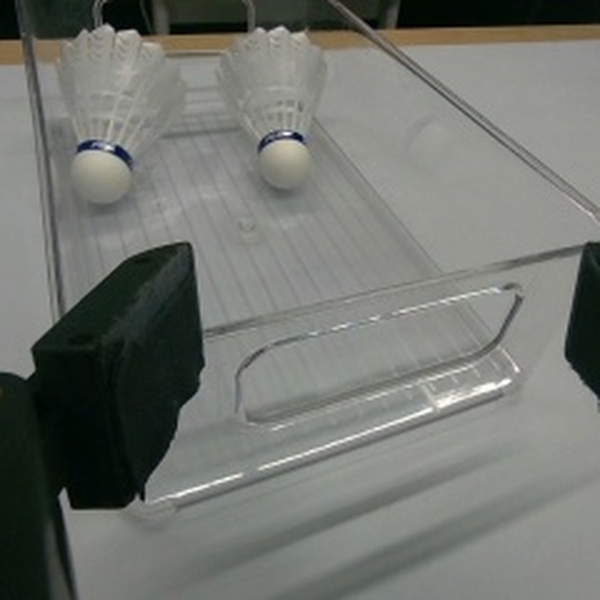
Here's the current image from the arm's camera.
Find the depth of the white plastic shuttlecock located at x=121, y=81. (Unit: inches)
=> 10.1 inches
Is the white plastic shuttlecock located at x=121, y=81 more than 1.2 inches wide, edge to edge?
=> yep
